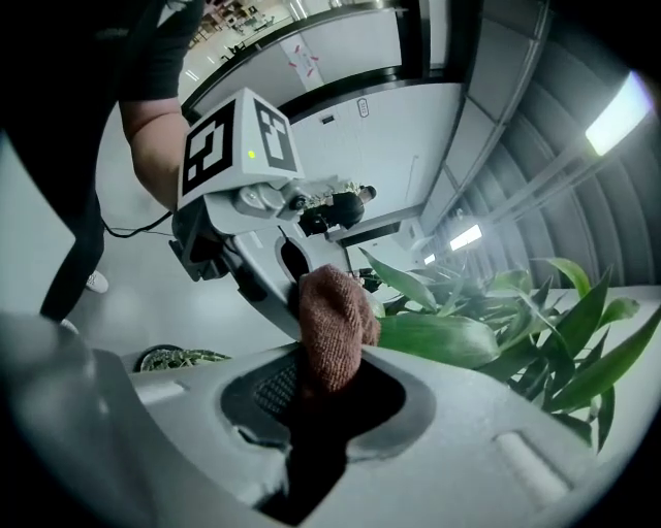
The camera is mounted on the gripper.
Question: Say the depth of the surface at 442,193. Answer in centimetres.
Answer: 251.7 centimetres

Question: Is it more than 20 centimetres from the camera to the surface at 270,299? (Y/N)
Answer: N

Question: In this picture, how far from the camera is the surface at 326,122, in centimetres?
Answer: 151.0 centimetres

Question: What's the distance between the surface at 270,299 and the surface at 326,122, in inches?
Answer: 89.1 inches

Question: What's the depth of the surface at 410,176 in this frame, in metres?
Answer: 2.821 metres

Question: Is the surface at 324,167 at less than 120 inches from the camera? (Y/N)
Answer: Y

